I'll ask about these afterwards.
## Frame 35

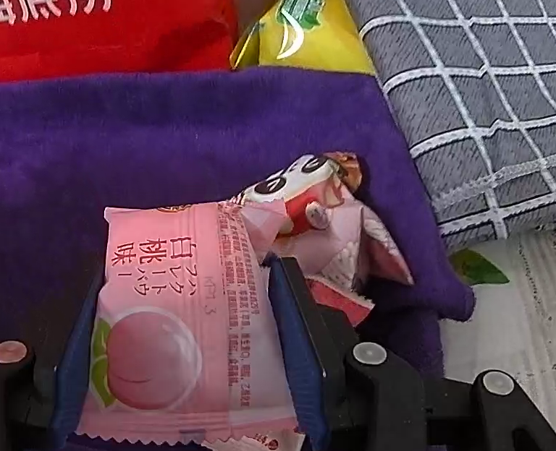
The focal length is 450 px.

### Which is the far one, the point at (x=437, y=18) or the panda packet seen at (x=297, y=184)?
point at (x=437, y=18)

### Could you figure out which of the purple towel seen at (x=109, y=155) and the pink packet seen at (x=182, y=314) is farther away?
purple towel

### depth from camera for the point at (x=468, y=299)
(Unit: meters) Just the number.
0.164

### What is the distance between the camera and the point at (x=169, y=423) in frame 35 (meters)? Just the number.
0.093

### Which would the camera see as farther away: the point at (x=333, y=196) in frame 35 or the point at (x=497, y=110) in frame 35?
point at (x=497, y=110) in frame 35

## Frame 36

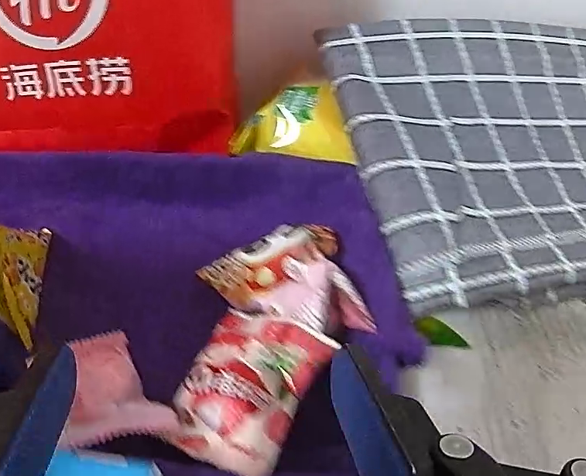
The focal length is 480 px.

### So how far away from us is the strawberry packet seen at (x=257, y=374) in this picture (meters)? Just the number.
0.196

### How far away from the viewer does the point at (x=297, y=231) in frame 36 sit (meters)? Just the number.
0.235

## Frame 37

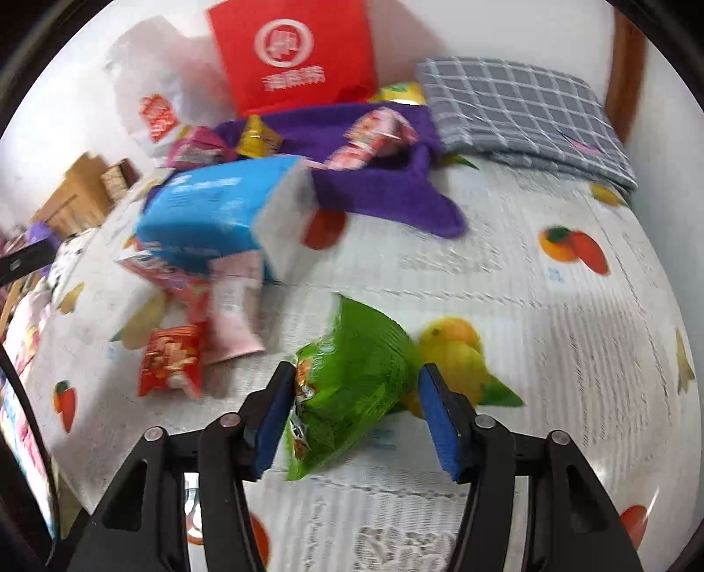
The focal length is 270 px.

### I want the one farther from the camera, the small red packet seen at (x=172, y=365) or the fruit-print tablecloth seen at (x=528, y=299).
fruit-print tablecloth

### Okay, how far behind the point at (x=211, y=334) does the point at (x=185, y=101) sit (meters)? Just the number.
0.137

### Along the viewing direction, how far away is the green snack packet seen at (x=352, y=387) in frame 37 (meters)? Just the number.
0.098

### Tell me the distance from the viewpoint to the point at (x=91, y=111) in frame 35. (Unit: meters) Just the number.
0.248

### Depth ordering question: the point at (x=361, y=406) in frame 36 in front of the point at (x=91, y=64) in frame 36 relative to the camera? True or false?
True

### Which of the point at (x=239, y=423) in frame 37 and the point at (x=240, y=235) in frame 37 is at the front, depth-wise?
point at (x=239, y=423) in frame 37

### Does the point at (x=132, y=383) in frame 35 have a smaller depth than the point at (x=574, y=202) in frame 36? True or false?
True

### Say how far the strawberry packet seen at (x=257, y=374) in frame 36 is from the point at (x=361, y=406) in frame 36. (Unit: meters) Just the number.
0.104

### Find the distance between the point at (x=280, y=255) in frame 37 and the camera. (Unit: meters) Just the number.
0.186

